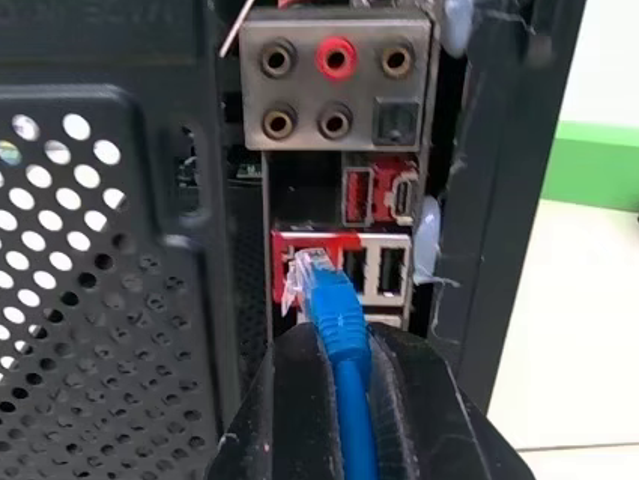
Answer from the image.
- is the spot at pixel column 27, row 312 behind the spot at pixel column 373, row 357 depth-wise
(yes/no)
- yes
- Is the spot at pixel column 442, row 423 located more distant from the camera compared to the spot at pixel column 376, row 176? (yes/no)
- no
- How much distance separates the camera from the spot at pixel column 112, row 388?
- ~158 millimetres
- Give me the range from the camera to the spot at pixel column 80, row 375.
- ~156 millimetres
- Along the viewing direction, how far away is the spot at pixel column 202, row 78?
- ~119 millimetres
